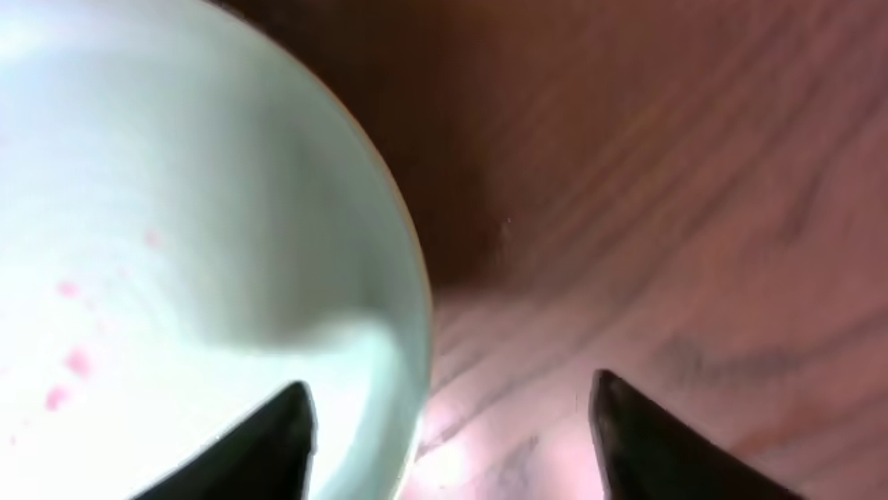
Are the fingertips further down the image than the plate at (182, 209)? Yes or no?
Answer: Yes
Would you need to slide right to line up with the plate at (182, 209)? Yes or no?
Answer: No
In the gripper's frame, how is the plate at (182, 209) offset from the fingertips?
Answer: Left: 0.076 m, up: 0.027 m, forward: 0.053 m
